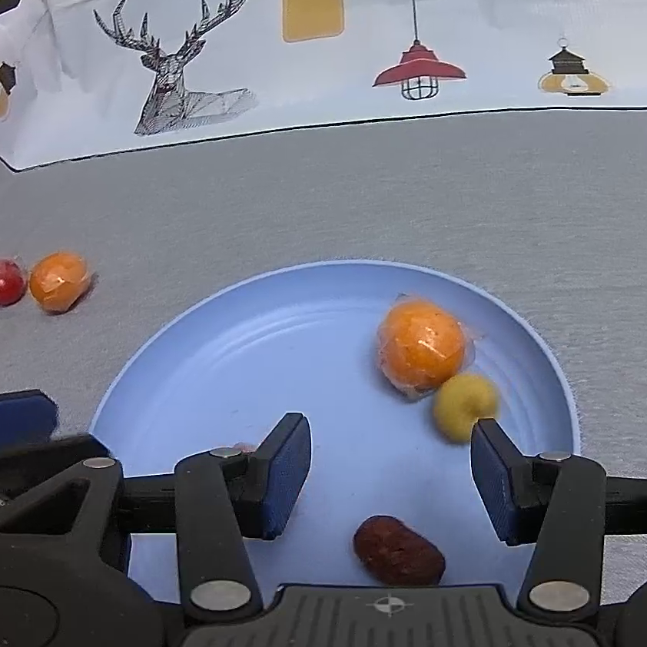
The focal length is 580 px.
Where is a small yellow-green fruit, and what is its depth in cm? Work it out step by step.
Position in the image: (466, 398)
Edge pixels: (439, 428), (490, 381)
Apparent size = √((490 − 439)² + (428 − 381)²) = 69 px
Physical size ≈ 2.8 cm
Distance = focal length × physical size / apparent size = 580 × 2.8 / 69 = 23.5 cm
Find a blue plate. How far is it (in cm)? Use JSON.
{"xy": [287, 339], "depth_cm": 28.1}
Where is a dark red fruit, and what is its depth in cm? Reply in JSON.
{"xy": [394, 554], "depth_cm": 17.9}
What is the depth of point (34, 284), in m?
0.312
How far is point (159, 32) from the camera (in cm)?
53.9
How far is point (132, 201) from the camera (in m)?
0.417
